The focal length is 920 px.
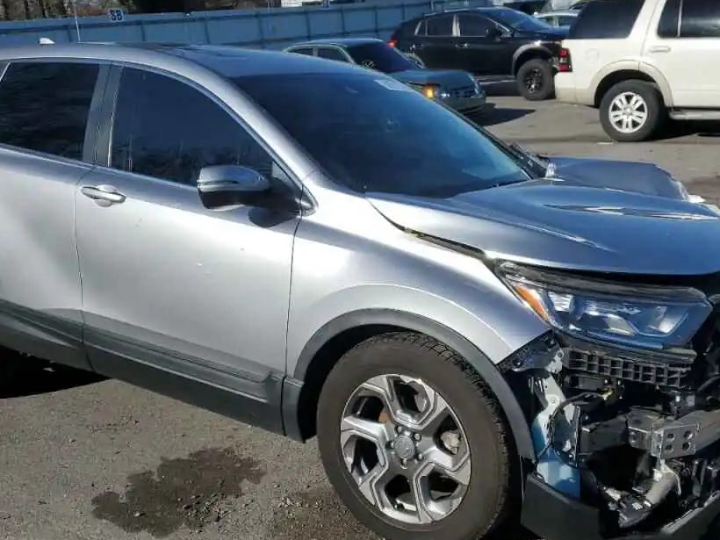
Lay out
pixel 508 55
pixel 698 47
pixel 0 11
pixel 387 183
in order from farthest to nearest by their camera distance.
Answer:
pixel 0 11
pixel 508 55
pixel 698 47
pixel 387 183

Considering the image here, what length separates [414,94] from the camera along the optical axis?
4.61m

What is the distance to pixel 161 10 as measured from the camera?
39732 millimetres

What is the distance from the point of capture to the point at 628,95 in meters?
12.2

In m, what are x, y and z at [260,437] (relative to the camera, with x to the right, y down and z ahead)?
(-0.47, 0.79, 4.31)

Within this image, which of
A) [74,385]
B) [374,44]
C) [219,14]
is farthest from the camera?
[219,14]

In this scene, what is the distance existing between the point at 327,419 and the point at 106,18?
21454 millimetres

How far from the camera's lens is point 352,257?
3.27 m

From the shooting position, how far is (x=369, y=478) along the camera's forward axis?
330cm

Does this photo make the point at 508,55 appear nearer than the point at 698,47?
No

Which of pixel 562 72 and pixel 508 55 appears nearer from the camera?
pixel 562 72

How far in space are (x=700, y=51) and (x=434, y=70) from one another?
471 centimetres

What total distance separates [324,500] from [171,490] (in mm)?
670

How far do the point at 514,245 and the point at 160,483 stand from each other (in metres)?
1.90

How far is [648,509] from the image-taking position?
2.86 m

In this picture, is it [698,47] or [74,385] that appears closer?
[74,385]

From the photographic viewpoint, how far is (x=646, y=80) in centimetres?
1221

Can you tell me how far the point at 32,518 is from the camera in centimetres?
370

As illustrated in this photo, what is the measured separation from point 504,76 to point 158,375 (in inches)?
641

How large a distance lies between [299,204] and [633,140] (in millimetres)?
9811

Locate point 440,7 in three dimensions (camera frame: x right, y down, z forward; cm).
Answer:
(272, -884, 3120)

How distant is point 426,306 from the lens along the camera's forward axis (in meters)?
3.06

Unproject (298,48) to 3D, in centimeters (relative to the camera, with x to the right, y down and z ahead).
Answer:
(-100, -366, 1542)
